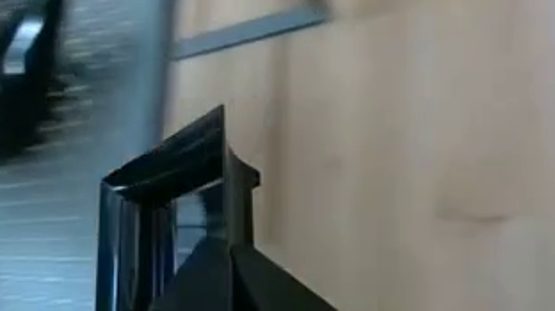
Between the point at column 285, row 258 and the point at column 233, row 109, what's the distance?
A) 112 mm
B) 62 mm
A
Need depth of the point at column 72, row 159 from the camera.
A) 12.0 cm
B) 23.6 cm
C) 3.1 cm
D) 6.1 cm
B
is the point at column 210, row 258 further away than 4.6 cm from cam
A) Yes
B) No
A
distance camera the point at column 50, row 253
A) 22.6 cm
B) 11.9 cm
A
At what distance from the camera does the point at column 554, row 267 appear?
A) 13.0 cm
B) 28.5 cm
B
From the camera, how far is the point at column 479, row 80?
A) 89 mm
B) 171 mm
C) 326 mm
C
